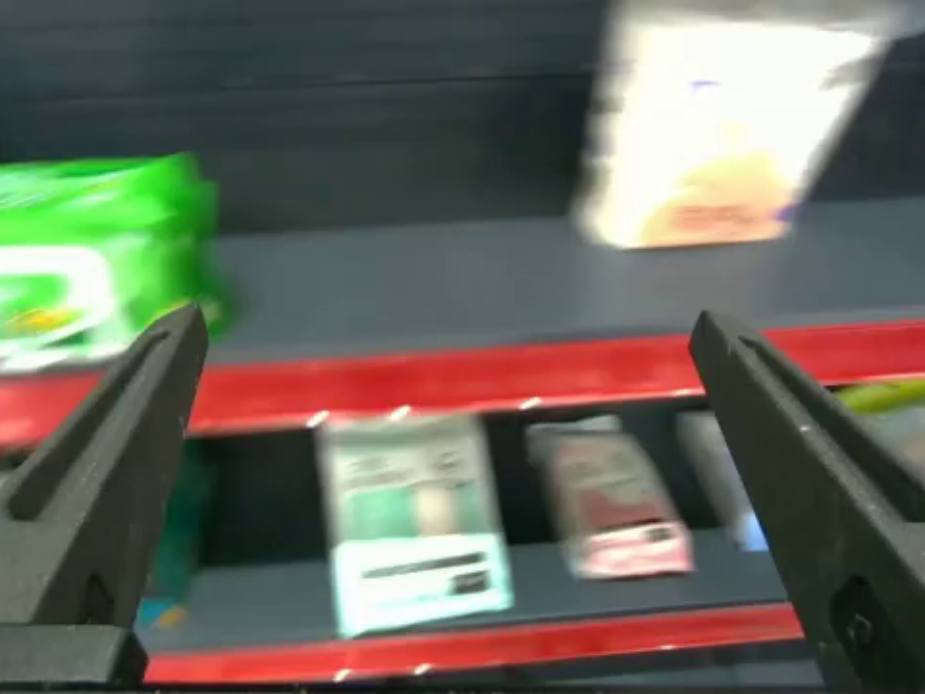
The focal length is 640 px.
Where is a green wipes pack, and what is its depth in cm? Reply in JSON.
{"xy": [4, 261], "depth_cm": 31.7}
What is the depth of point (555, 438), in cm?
77.3
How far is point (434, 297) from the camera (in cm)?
40.8
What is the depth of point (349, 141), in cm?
60.1
